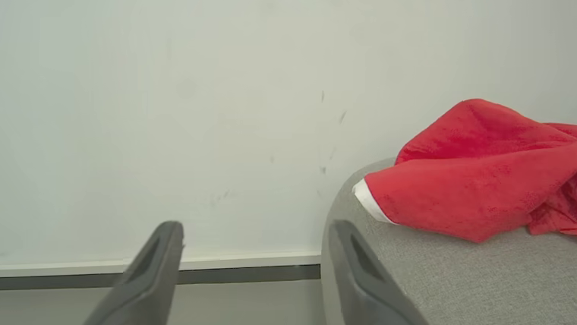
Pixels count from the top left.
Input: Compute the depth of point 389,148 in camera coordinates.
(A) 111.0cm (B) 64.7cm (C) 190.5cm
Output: (B) 64.7cm
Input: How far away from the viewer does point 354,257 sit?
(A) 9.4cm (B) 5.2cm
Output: (A) 9.4cm
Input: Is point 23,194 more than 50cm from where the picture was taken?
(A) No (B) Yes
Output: (B) Yes
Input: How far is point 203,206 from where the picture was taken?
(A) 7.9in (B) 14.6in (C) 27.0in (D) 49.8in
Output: (C) 27.0in
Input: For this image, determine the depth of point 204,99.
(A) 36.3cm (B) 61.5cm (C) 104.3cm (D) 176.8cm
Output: (B) 61.5cm
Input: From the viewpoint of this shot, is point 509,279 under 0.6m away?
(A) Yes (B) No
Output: (A) Yes
